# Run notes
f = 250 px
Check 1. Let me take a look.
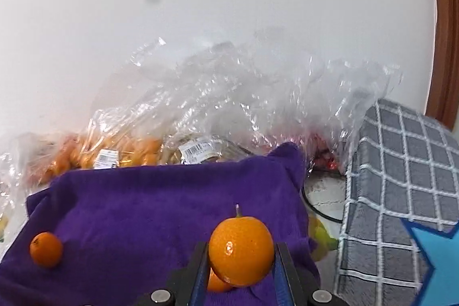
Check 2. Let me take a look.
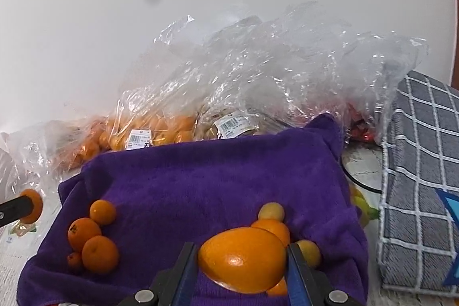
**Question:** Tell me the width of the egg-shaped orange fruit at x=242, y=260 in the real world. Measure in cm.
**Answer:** 4.0 centimetres.

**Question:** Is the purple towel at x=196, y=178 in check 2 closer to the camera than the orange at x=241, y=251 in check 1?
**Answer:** No.

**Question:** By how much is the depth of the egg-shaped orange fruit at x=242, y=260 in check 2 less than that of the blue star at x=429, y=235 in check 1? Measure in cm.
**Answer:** 9.8 centimetres.

